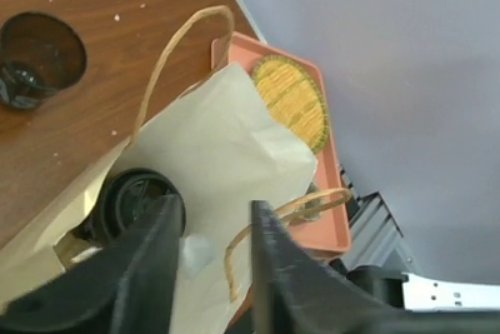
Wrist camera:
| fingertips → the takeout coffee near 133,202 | 32.4 cm |
